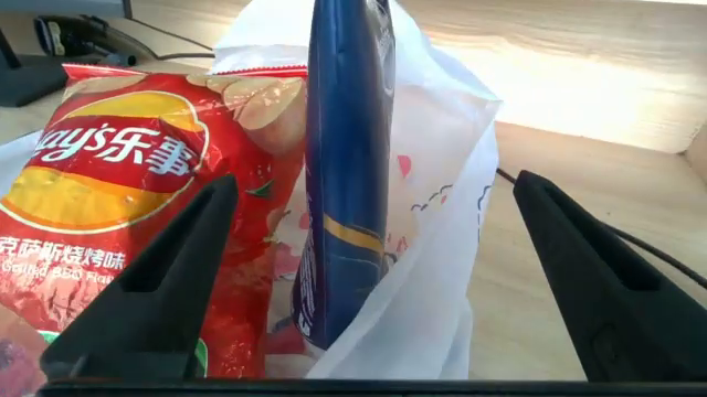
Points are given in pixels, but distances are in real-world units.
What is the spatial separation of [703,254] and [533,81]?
24.0 cm

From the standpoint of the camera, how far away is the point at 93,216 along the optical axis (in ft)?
0.41

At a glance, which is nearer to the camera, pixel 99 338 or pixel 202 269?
pixel 99 338

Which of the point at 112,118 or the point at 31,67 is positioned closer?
the point at 112,118

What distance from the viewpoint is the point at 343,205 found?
4.24 inches

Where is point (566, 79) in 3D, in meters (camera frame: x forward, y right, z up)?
(0.407, 0.245, 0.138)

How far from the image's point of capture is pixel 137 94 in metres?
0.16

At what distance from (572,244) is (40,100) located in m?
0.62

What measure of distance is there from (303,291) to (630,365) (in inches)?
4.36

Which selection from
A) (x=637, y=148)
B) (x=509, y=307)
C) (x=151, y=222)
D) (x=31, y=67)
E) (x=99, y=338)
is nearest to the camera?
(x=99, y=338)

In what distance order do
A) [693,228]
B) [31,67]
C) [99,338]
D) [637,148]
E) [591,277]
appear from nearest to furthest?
[99,338]
[591,277]
[693,228]
[637,148]
[31,67]

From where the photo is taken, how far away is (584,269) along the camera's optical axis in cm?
8.6

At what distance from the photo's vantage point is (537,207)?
0.355 ft

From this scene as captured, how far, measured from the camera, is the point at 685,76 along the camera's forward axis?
0.36 metres

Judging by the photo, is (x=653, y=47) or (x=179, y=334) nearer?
(x=179, y=334)

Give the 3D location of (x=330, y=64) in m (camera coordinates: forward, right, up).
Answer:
(0.089, -0.005, 0.034)

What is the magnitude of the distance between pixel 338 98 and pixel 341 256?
0.164 ft

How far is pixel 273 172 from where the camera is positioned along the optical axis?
177mm

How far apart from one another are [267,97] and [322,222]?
83 mm

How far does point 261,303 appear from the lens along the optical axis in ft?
0.57

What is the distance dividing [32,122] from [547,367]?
0.55 meters

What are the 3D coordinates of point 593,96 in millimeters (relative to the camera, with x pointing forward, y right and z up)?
(406, 276, 118)

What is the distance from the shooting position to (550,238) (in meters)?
0.10
